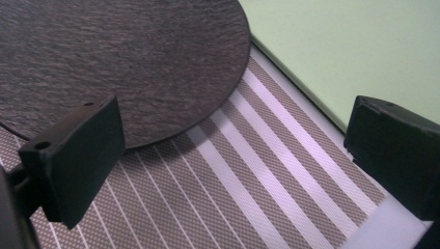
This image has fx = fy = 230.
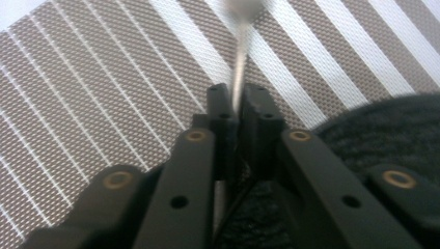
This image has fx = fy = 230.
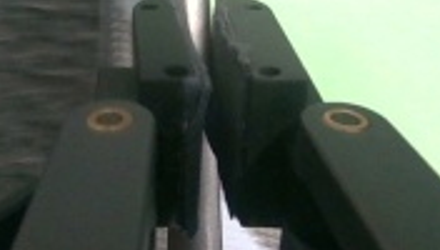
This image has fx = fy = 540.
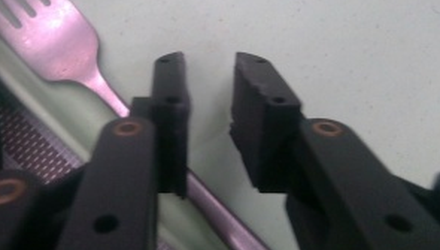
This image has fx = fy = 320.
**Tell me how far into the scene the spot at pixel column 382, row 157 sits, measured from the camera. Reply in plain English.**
The camera sees the spot at pixel column 382, row 157 at a depth of 0.131 m.

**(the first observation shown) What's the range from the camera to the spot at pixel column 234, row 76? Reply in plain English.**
The camera depth at the spot at pixel column 234, row 76 is 0.169 m.

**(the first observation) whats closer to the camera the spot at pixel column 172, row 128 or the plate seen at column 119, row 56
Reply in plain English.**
Of the spot at pixel column 172, row 128 and the plate seen at column 119, row 56, nearest the camera position is the spot at pixel column 172, row 128.

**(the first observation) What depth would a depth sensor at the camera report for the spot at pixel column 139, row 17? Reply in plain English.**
The distance between the lens and the spot at pixel column 139, row 17 is 0.207 m.

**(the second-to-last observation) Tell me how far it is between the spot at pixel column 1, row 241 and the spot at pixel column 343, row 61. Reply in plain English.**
Measured in 3D, the distance from the spot at pixel column 1, row 241 to the spot at pixel column 343, row 61 is 0.110 m.

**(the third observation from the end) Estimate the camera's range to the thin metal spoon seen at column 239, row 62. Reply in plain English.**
Measured from the camera, the thin metal spoon seen at column 239, row 62 is 0.108 m away.

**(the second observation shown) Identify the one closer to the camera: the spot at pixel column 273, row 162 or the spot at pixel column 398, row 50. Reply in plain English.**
Depth-wise, of the spot at pixel column 273, row 162 and the spot at pixel column 398, row 50, the nearer is the spot at pixel column 273, row 162.

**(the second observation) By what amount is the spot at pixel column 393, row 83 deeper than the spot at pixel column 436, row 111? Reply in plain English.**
Taking the spot at pixel column 436, row 111 as the reference, the spot at pixel column 393, row 83 is farther away by 0.023 m.

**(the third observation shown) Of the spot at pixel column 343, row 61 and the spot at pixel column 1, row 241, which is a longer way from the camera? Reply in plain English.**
Comparing the spot at pixel column 343, row 61 with the spot at pixel column 1, row 241, the object at greater depth is the spot at pixel column 343, row 61.

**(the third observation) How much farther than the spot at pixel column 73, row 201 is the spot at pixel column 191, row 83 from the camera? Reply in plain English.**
Measured from the camera, the spot at pixel column 191, row 83 sits behind the spot at pixel column 73, row 201 by 0.021 m.

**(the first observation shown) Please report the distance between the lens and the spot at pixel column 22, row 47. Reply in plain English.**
The spot at pixel column 22, row 47 has a depth from the camera of 0.178 m.

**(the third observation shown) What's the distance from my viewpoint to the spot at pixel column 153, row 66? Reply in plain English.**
The camera sees the spot at pixel column 153, row 66 at a depth of 0.085 m.

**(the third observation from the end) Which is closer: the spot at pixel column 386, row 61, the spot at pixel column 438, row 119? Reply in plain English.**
Between the spot at pixel column 386, row 61 and the spot at pixel column 438, row 119, the one closer to the camera is the spot at pixel column 438, row 119.

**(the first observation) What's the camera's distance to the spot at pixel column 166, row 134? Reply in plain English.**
Measured from the camera, the spot at pixel column 166, row 134 is 0.145 m away.

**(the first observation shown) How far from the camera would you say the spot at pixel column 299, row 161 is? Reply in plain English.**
The spot at pixel column 299, row 161 has a depth from the camera of 0.167 m.

